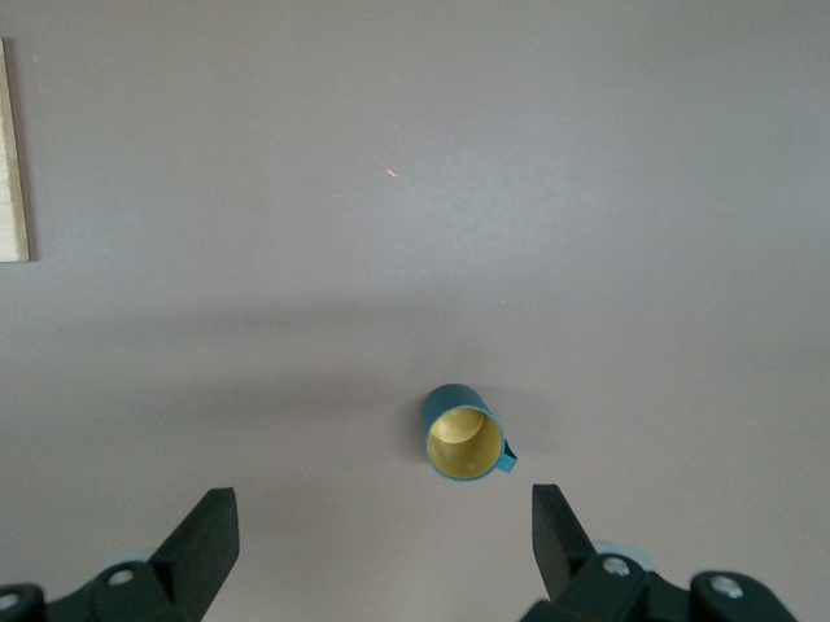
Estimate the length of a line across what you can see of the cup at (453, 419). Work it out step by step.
True size ~ 11.0 cm
Edges: (438, 388), (481, 477)
Size in the image = sqrt((481 - 438)**2 + (477 - 388)**2) = 99 px
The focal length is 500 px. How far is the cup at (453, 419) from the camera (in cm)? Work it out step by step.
Distance = focal length * true size / size in the image = 500 * 11.0 / 99 = 55.6 cm
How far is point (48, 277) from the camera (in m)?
0.57
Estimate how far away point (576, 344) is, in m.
0.60
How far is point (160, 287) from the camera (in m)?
0.57
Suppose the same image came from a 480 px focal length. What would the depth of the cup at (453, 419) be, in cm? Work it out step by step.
Distance = focal length * true size / size in the image = 480 * 11.0 / 99 = 53.3 cm
